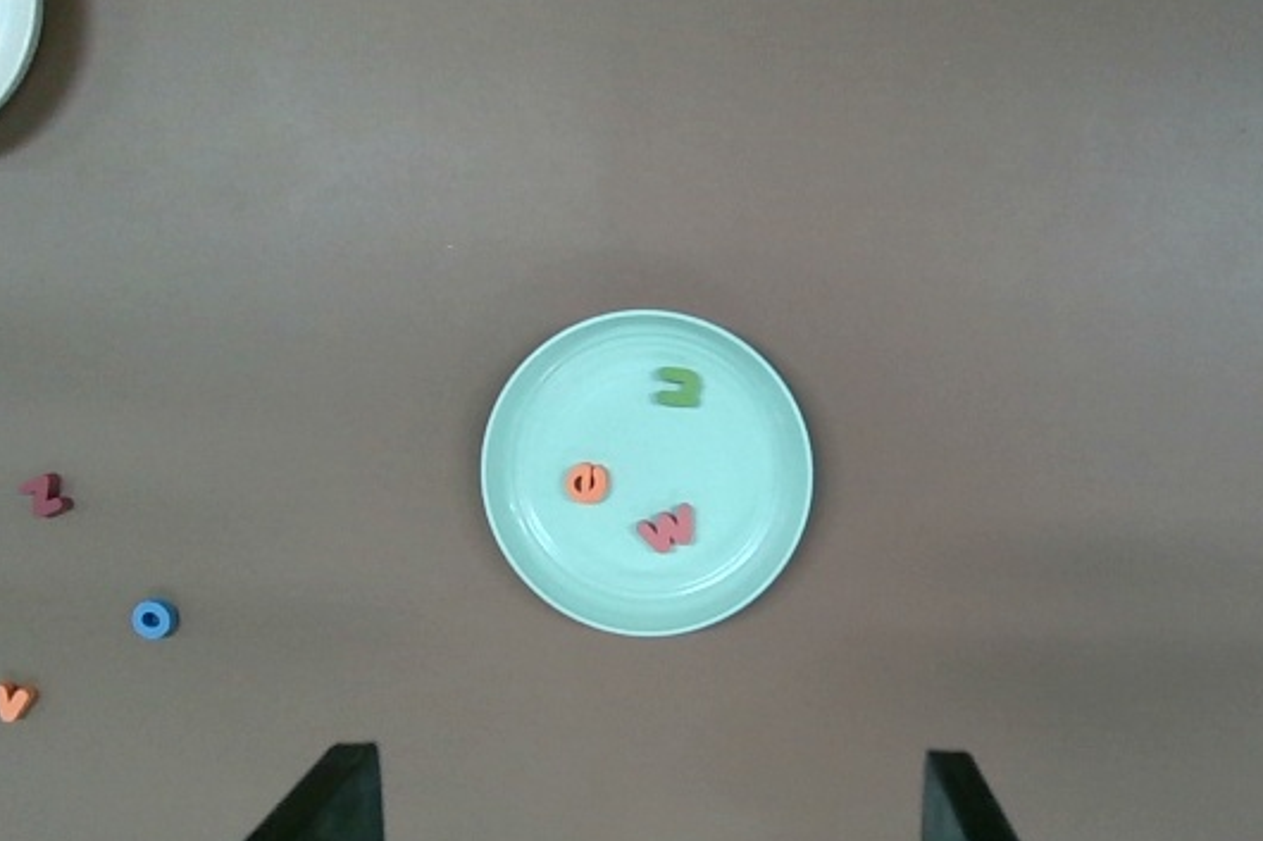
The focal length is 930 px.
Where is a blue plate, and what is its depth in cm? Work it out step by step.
Position in the image: (654, 396)
Opposite edges: (482, 472), (811, 472)
Apparent size = 811 - 482 = 329 px
Real size ≈ 19.8 cm
Distance from the camera = focal length · real size / apparent size = 930 · 19.8 / 329 = 56.0 cm
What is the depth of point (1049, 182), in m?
0.548
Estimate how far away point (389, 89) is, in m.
0.549
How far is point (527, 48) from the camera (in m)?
0.544
